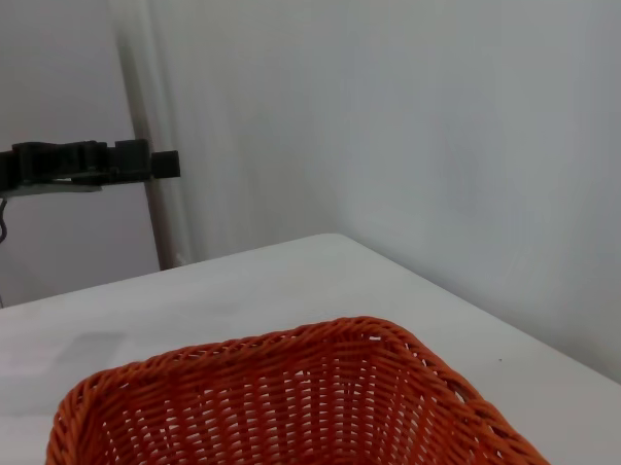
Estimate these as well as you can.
farther item, the spot at pixel <541, 236> vs the spot at pixel <68, 115>: spot at pixel <68, 115>
the spot at pixel <256, 278> depth from viewpoint (inches): 28
farther object (the spot at pixel <483, 348> | the spot at pixel <375, 382>): spot at pixel <483, 348>
farther one between the spot at pixel <322, 413> and the spot at pixel <31, 258>: spot at pixel <31, 258>
distance from the spot at pixel <322, 413> to the spot at pixel <256, 278> (inches): 13
